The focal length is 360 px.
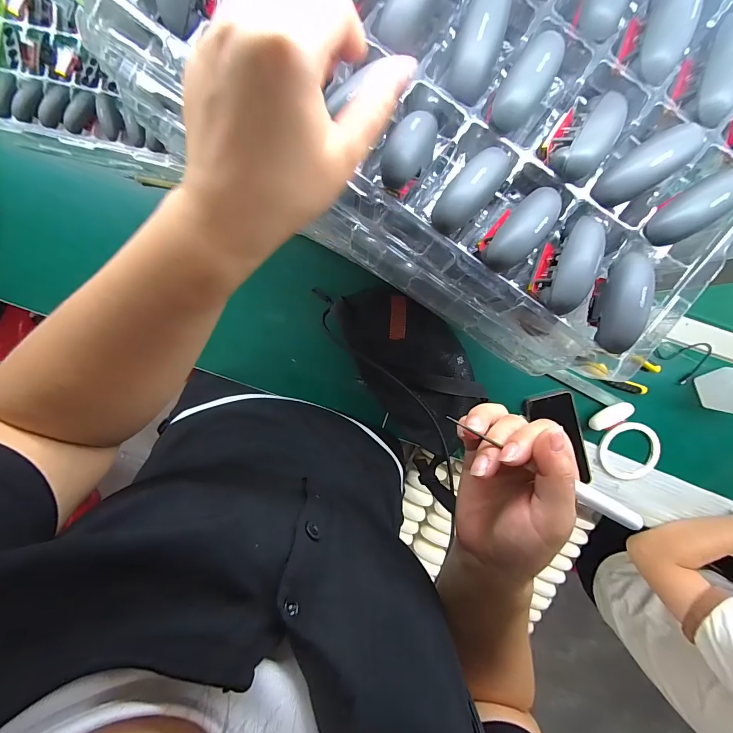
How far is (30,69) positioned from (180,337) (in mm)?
686

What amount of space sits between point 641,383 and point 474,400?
0.899 ft

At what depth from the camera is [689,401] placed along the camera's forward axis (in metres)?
0.577

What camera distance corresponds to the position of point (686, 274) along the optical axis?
0.230 meters

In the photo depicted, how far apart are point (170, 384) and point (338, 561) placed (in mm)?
155

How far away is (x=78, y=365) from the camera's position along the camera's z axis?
19.5 cm

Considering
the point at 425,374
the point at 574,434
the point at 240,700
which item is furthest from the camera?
the point at 574,434

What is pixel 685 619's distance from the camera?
1.726 feet

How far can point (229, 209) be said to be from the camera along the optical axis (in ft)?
0.539

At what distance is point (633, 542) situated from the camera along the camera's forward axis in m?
0.604

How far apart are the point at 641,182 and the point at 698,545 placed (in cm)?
64.6

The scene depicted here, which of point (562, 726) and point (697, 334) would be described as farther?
point (562, 726)

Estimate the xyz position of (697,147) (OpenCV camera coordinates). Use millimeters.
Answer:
(201, -133, 217)

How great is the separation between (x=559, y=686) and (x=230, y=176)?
7.512ft

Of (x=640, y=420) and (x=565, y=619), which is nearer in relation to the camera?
(x=640, y=420)

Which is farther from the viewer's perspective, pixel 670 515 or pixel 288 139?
pixel 670 515

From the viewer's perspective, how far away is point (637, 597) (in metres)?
0.696

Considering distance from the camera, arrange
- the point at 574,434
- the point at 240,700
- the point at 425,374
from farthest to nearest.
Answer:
the point at 574,434 > the point at 425,374 > the point at 240,700

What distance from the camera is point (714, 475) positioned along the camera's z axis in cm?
59.5

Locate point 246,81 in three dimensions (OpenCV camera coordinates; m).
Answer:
(-0.048, -0.114, 0.142)

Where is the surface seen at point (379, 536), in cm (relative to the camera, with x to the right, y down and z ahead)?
(1.0, 12.7, 26.7)

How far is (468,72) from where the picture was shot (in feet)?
0.719

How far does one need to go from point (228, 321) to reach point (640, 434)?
2.307 ft
